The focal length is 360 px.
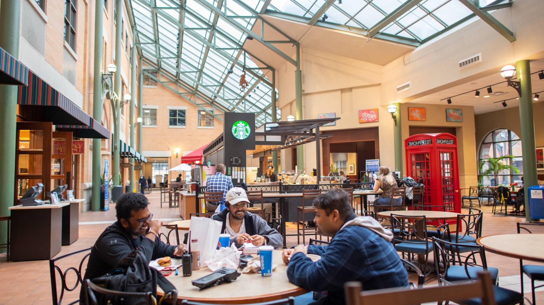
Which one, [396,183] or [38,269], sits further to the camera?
[396,183]

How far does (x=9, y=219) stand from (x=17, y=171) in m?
1.42

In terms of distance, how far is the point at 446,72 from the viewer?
1125cm

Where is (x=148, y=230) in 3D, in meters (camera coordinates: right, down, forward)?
(-0.83, 0.53, 2.40)

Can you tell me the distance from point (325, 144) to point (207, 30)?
339 inches

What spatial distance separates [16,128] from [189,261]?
6119mm

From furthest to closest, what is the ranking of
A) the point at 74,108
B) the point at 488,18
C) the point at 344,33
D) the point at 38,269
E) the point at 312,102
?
the point at 312,102
the point at 344,33
the point at 488,18
the point at 74,108
the point at 38,269

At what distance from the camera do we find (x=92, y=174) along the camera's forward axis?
13203 mm

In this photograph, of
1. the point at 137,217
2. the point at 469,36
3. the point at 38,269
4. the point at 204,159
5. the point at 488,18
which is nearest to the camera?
the point at 137,217

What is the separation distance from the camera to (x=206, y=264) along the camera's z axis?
7.45ft

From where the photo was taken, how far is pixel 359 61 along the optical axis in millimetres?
15008

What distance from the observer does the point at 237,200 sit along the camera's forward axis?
10.9 ft

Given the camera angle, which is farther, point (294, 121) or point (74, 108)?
point (294, 121)

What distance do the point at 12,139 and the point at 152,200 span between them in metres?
13.3

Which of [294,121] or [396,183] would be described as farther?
[294,121]

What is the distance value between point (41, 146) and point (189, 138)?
23525mm

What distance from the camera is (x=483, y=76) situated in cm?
1033

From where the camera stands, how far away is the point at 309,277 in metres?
1.86

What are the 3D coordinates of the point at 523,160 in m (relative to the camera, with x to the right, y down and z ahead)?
(6.35, 0.20, 9.04)

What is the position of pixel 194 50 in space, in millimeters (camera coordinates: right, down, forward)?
(-4798, -6308, 22172)

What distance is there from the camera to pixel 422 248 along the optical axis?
13.8ft

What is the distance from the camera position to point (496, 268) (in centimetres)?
323

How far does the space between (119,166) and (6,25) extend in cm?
1358
